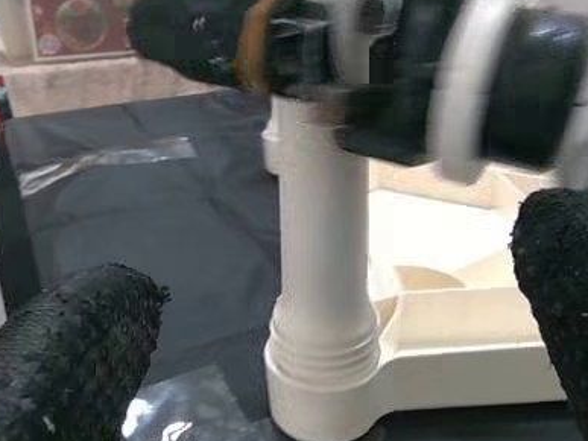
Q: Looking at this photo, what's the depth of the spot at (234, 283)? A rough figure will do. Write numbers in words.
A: forty-one centimetres
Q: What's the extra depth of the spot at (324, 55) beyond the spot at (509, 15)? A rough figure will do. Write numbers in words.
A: three centimetres
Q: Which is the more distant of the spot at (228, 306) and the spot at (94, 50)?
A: the spot at (94, 50)
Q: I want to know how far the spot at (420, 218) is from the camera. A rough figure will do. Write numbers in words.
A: forty-six centimetres
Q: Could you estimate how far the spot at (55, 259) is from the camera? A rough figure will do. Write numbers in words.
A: forty-five centimetres
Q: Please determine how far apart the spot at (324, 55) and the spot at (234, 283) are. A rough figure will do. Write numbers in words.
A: twenty-four centimetres
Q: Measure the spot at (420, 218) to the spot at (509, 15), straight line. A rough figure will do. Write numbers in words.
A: thirty-one centimetres
